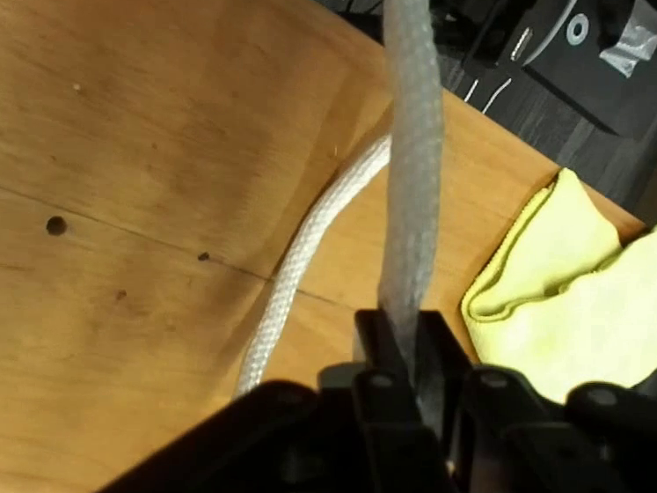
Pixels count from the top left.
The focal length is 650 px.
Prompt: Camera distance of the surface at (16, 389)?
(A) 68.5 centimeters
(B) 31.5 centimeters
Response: B

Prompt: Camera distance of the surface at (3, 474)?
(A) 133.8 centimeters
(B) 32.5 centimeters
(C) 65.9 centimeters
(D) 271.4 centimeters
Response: B

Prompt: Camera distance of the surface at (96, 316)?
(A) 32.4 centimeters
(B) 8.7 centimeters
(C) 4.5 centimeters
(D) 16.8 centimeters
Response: A

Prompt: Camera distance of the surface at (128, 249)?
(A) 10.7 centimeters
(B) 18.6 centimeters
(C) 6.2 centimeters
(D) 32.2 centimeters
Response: D

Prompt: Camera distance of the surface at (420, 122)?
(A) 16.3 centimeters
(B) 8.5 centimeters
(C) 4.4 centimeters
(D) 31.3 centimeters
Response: A

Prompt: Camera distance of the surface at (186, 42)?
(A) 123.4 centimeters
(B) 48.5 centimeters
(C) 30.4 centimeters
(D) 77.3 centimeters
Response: C

